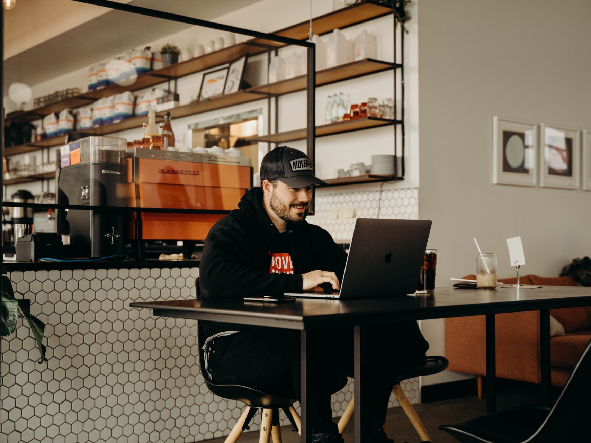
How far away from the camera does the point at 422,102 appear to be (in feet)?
12.8

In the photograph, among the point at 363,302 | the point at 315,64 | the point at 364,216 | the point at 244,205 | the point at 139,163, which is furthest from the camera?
the point at 364,216

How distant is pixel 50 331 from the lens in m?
2.58

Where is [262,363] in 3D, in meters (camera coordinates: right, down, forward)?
(-0.09, 0.40, 1.84)

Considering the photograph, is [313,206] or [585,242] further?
[585,242]

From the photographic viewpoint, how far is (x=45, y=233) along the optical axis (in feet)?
8.95

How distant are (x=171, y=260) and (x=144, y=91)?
1.65 meters

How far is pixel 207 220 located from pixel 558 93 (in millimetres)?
3085

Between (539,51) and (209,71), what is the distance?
7.78 feet

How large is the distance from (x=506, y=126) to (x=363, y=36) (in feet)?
3.81

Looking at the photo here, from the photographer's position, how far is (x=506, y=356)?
3.69 meters

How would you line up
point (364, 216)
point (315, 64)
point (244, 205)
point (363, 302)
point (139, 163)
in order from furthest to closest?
point (364, 216) → point (315, 64) → point (139, 163) → point (244, 205) → point (363, 302)

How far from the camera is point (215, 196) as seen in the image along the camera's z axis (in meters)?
3.11

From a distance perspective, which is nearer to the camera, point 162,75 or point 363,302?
point 363,302

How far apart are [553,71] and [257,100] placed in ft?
7.19

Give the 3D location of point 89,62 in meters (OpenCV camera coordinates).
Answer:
(-1.44, -1.11, 4.49)

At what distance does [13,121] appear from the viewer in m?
3.70

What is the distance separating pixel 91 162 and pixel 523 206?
3.02 meters

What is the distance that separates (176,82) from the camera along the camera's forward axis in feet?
13.9

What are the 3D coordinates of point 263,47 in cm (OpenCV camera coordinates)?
(-18, -96, 356)

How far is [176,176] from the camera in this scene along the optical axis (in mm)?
3001

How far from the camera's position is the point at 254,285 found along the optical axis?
1.90 metres

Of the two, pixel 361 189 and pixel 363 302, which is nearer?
pixel 363 302
